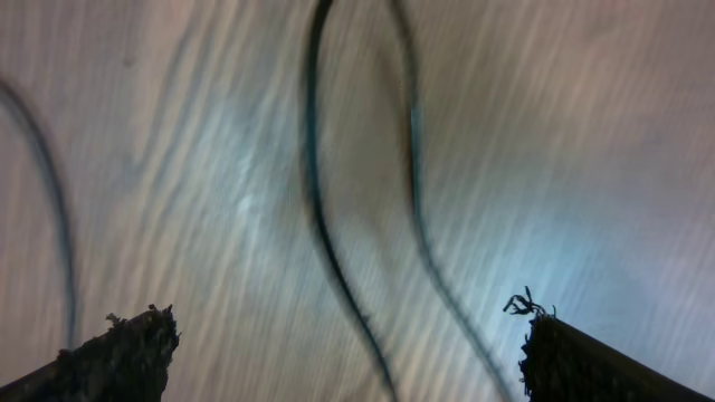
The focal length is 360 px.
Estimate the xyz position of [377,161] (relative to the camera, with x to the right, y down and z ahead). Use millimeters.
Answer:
(12, -21, 197)

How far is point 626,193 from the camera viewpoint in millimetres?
205

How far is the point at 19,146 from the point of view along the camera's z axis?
189 millimetres

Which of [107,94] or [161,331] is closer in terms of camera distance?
[161,331]

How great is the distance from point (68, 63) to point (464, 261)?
0.235 metres

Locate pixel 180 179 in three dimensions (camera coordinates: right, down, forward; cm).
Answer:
(-9.4, -1.1, 19.5)

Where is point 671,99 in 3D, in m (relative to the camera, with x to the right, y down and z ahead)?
(0.174, -0.055, 0.197)

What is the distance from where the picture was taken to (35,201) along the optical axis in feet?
0.636

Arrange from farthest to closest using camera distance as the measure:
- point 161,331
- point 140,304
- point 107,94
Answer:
point 140,304
point 107,94
point 161,331

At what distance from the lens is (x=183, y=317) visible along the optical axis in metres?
0.208

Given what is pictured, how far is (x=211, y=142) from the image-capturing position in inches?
7.55

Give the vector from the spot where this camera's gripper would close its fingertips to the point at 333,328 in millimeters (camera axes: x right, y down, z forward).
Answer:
(-12, 41, 118)

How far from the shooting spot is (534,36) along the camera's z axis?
188mm

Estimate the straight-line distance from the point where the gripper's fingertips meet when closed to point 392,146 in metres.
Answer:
0.121

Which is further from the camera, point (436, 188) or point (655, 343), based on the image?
point (655, 343)

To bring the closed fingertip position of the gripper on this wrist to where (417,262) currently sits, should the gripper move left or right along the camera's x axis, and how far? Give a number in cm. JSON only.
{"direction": "right", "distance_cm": 3.6}

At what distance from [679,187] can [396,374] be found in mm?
198

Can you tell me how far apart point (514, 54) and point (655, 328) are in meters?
0.188

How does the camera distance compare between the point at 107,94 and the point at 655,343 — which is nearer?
the point at 107,94

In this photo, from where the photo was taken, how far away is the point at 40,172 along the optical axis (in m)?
0.191

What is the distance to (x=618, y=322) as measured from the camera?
8.62 inches

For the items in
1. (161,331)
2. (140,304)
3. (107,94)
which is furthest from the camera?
(140,304)

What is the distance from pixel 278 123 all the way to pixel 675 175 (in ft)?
0.738

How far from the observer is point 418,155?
19.7 cm

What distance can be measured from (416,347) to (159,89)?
20.3 centimetres

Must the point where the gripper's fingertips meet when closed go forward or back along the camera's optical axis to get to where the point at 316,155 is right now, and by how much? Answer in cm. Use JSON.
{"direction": "forward", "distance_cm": 10.0}

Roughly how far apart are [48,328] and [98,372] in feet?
0.637
